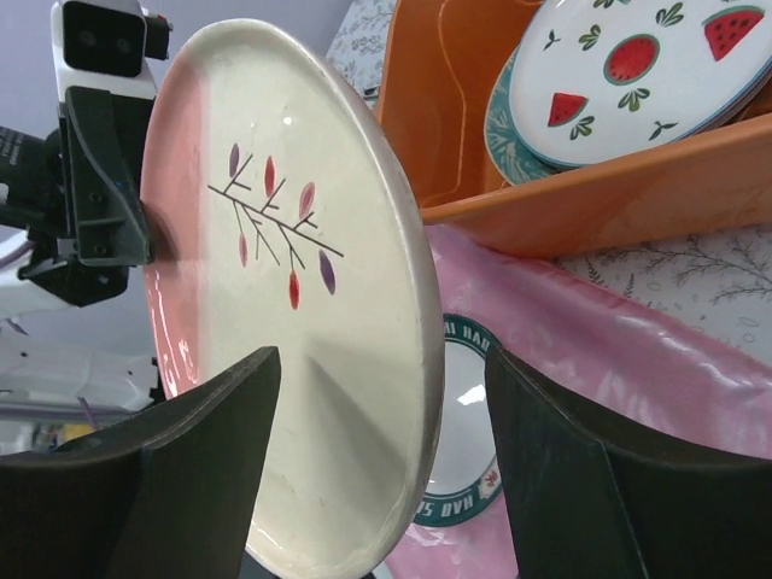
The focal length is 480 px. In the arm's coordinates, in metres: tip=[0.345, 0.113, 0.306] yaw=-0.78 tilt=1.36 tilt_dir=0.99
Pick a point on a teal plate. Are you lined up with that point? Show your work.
Teal plate: at (519, 165)
Going straight down, the gripper lands at: (382, 355)
Error right in the picture ≈ -0.048 m (measured in the arm's xy plane; from this camera angle, the point appears right of the landing spot)
Error up in the picture ≈ 0.234 m
Picture right, in the arm's axes = (cos(yaw), sin(yaw)) = (cos(-0.78), sin(-0.78)) = (0.711, -0.703)
Picture up, in the arm's axes = (-sin(yaw), cos(yaw)) = (0.703, 0.711)
Move = error right × picture right + error up × picture up = -0.048 × (0.711, -0.703) + 0.234 × (0.703, 0.711) = (0.130, 0.200) m
Goal = tip + move = (0.345, 0.113) + (0.130, 0.200) = (0.475, 0.313) m
Distance to move = √(0.130² + 0.200²) = 0.239 m
Lined up (within 0.02 m)? 0.239 ≥ 0.02, so no
